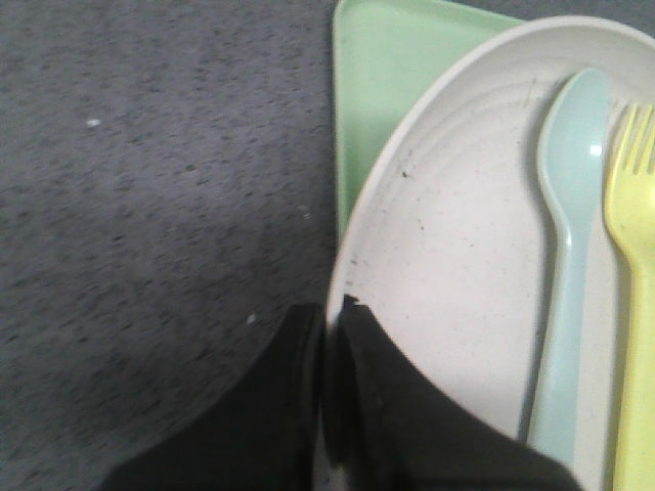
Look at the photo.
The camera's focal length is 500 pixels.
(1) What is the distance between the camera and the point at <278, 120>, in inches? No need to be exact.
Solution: It's about 11 in away.
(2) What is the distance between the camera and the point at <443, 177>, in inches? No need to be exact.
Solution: It's about 6 in away.
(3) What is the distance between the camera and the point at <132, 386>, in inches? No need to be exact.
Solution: It's about 8 in away.
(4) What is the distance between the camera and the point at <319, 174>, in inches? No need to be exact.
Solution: It's about 11 in away.
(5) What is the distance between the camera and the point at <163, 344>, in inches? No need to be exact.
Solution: It's about 9 in away.
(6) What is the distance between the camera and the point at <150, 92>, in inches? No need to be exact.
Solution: It's about 10 in away.
